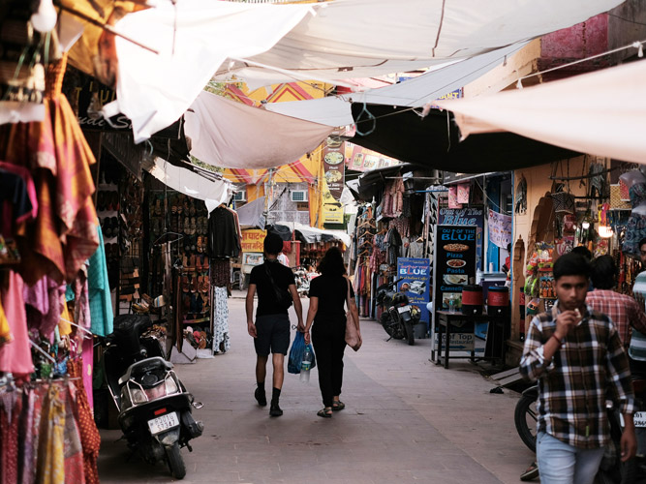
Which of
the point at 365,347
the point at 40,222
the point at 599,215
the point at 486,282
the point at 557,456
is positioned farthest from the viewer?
the point at 365,347

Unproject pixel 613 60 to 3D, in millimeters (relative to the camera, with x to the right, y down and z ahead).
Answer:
(3462, -2164, 9139)

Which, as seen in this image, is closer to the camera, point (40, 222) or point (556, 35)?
point (40, 222)

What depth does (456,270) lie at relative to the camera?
45.6ft

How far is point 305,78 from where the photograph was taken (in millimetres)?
6506

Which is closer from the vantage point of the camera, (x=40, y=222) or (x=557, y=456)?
(x=40, y=222)

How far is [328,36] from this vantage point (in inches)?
259

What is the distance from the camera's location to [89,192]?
3458mm

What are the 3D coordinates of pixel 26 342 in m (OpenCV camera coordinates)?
(-1.34, 0.45, 3.49)

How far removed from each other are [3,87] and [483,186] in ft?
40.3

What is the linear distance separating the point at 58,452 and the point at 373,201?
19.4 metres

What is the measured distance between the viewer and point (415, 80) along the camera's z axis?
784 centimetres

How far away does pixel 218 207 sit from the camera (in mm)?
13859

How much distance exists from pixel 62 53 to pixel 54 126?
357mm

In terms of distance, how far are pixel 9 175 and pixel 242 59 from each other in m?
2.82

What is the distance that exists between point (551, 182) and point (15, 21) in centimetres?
928

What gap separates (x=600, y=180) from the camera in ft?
31.4

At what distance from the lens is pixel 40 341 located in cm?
425

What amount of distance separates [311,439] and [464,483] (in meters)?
1.94

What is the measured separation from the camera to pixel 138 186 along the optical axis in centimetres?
1055

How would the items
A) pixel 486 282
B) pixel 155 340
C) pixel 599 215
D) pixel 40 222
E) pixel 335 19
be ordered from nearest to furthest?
pixel 40 222, pixel 335 19, pixel 155 340, pixel 599 215, pixel 486 282

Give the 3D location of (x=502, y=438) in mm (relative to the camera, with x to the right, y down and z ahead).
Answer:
(1906, 2086, 8173)

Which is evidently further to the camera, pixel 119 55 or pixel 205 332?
pixel 205 332
